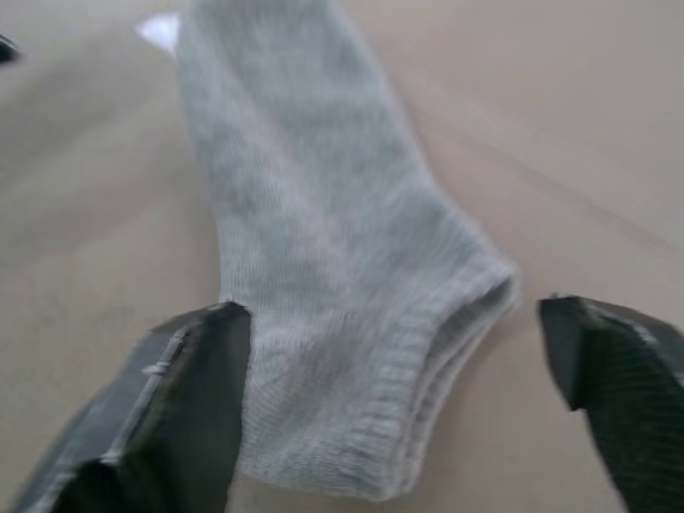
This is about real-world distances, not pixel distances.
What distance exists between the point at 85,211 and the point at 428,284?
13.6 centimetres

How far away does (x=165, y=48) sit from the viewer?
0.771ft

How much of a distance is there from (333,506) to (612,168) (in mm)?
136

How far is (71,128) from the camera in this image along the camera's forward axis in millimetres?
212

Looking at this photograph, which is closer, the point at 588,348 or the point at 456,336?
the point at 588,348

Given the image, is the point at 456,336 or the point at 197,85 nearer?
the point at 456,336

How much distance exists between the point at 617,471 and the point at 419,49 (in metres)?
0.179

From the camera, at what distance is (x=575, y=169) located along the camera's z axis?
155 mm

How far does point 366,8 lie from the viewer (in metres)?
0.225

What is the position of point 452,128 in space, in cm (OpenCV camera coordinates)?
(4.2, -4.8, 17.6)

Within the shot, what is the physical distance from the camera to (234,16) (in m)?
0.208

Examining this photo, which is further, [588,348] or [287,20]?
[287,20]

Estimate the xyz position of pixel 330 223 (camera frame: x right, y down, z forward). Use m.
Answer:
(-0.004, -0.012, 0.168)

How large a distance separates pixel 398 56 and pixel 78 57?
6.45 inches

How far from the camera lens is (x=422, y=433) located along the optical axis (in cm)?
11.5

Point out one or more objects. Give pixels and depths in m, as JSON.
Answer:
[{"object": "cuffs", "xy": [453, 322], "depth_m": 0.133}]

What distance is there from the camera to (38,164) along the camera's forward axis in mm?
203

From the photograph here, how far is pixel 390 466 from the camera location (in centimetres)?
10.8
